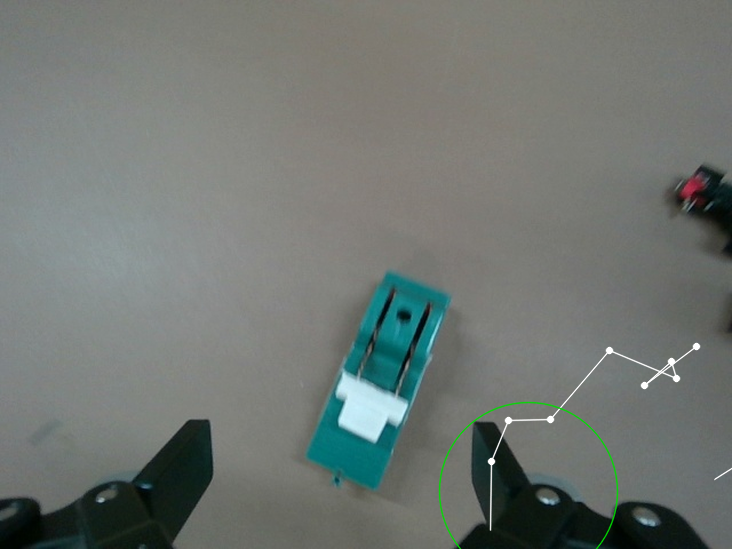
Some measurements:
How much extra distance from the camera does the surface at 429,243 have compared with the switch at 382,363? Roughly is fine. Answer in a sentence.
It's 61mm deeper.
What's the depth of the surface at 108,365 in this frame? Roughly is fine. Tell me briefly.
285mm, roughly.
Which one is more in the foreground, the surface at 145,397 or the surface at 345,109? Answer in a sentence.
The surface at 145,397 is closer to the camera.
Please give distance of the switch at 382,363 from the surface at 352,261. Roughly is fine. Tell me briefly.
About 85mm apart.
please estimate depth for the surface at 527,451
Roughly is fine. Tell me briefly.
266mm.
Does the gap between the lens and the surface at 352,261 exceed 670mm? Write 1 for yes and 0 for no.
0
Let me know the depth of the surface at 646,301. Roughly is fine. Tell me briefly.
Approximately 295mm.
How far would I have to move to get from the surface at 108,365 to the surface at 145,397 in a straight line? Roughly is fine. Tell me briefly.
Roughly 34mm.
